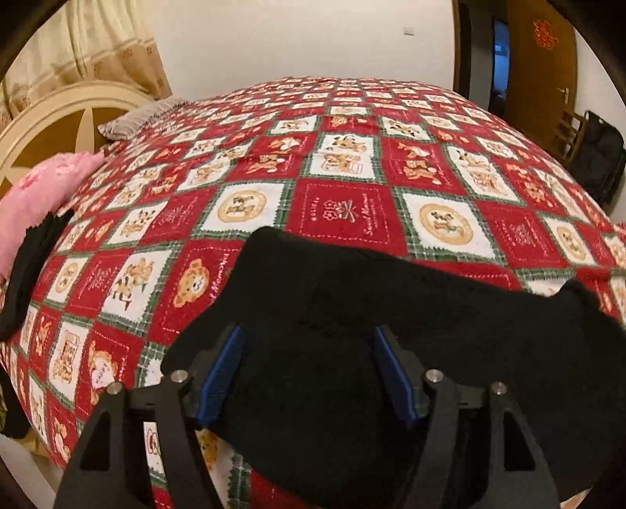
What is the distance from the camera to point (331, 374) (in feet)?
0.334

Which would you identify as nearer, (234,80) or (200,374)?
(200,374)

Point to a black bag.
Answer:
(599, 152)

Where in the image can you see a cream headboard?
(47, 117)

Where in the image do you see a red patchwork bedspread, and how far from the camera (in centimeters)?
(344, 211), 20.2 centimeters

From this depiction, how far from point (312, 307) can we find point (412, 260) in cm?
8.6

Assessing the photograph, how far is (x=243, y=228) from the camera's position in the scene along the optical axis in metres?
0.199

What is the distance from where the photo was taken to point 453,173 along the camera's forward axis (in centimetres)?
24.0

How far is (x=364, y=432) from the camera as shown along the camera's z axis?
8.3 cm

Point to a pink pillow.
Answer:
(35, 196)

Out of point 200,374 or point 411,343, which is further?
point 411,343

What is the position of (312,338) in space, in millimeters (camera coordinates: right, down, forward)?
(3, 36, 117)

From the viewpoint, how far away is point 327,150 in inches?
11.44

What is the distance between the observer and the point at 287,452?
0.265ft

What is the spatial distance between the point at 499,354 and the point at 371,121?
1.343ft

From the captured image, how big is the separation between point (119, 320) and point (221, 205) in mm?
151

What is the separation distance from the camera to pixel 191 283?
6.55 inches

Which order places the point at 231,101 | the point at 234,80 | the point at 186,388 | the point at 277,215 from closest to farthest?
the point at 186,388 → the point at 277,215 → the point at 231,101 → the point at 234,80

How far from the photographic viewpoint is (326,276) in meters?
0.132

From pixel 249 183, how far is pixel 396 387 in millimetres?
245

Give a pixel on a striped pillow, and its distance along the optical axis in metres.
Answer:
[132,118], 0.901 metres

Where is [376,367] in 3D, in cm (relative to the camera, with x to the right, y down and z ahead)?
(3.3, 4.7, 10.1)
